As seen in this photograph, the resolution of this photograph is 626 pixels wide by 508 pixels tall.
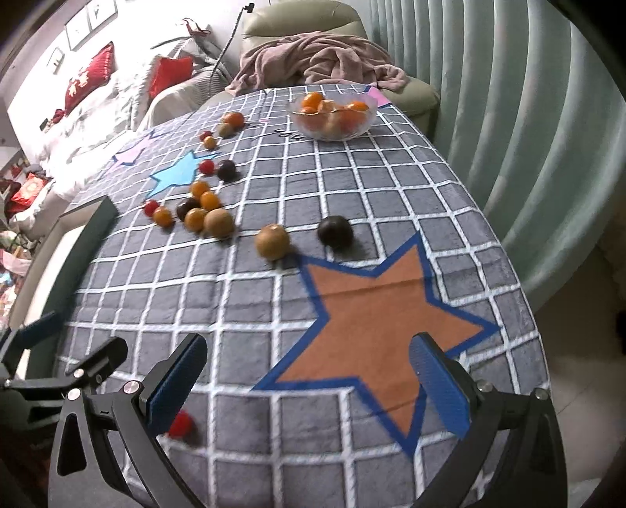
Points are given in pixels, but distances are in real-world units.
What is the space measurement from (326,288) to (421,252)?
8.0 cm

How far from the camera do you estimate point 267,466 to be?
0.099 m

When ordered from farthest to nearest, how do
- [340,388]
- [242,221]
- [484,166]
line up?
[484,166] → [242,221] → [340,388]

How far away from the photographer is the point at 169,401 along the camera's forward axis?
0.220 feet

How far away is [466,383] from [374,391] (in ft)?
0.221

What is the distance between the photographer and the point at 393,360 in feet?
0.424

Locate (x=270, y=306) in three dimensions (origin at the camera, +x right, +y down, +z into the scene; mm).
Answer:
(-24, 27, 161)

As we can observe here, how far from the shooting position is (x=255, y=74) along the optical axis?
702 millimetres

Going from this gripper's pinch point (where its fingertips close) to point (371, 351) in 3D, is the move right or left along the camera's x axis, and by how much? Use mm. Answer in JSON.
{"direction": "right", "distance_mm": 38}

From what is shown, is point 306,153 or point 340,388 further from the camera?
point 306,153

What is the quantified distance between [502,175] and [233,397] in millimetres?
730

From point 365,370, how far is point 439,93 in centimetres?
102.1

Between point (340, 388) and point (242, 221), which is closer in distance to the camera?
point (340, 388)

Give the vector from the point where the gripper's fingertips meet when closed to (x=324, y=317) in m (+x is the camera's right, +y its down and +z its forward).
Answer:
(0.010, -0.004, 0.023)

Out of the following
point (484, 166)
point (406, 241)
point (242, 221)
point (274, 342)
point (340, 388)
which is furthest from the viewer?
point (484, 166)

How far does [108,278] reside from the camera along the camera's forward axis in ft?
0.646

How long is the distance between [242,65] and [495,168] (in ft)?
3.225

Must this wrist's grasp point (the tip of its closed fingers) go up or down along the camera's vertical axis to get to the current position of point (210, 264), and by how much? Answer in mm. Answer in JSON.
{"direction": "up", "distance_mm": 39}

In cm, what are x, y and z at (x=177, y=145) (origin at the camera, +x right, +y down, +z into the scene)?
(-25.5, -23.9, 37.8)

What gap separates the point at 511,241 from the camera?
45.6 centimetres

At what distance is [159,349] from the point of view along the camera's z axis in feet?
0.484

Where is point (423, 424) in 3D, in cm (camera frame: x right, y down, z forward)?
(6.6, 8.9, 10.3)

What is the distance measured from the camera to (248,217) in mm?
214

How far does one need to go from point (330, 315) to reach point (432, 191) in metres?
0.164

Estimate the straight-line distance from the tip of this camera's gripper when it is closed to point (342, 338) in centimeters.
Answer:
2.5

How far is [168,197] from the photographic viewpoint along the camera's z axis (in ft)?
0.852

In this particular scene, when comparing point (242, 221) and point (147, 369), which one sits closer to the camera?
point (147, 369)
